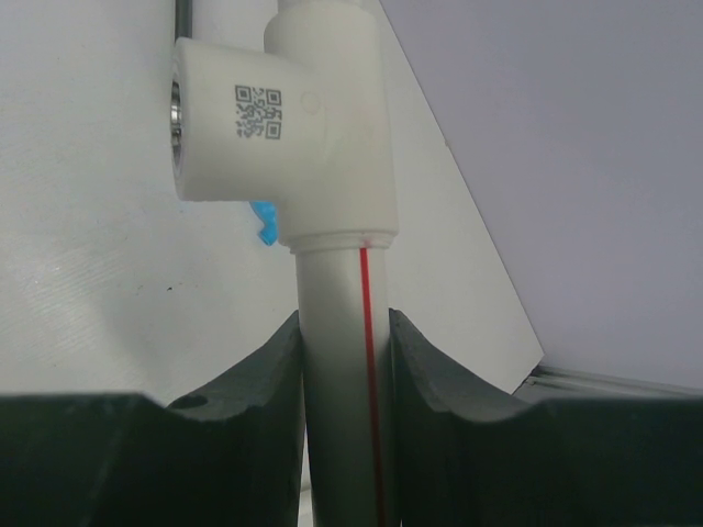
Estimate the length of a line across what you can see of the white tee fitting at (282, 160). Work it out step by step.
Real span ≈ 5.8 cm
Endpoints: (270, 23), (290, 247)
Apparent span = sqrt((290 - 270)^2 + (247 - 23)^2) = 225 px
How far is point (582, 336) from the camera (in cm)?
66.5
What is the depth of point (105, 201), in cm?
42.6
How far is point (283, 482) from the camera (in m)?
0.079
